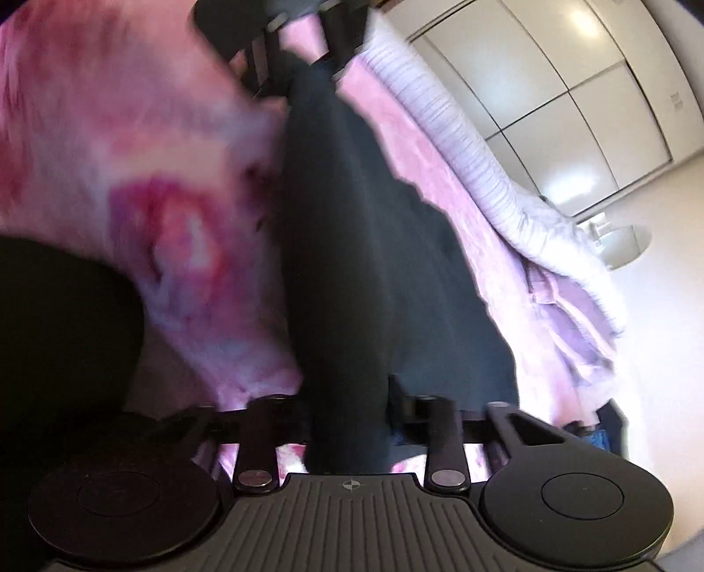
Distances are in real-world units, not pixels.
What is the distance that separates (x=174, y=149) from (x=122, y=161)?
36mm

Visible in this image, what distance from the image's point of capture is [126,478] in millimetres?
47

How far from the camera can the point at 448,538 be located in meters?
0.040

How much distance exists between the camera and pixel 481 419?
8.7 cm

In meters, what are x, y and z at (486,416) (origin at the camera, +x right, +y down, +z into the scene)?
(0.039, 0.032, 0.086)

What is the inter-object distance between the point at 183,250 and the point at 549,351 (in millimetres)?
1011

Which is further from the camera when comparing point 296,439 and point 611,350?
point 611,350

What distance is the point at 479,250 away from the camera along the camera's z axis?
672mm

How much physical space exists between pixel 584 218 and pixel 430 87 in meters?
2.068

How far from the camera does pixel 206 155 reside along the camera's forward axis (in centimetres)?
17.2

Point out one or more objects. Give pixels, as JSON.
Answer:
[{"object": "black garment", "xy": [374, 263]}]

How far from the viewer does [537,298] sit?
0.930 m

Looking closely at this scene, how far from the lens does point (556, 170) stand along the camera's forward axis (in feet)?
6.529

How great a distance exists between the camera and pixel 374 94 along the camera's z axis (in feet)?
2.213

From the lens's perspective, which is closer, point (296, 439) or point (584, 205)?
point (296, 439)

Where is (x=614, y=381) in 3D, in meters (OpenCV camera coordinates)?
(0.955, 0.278, 0.898)

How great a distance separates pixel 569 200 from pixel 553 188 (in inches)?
6.78

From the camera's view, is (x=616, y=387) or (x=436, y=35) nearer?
(x=616, y=387)
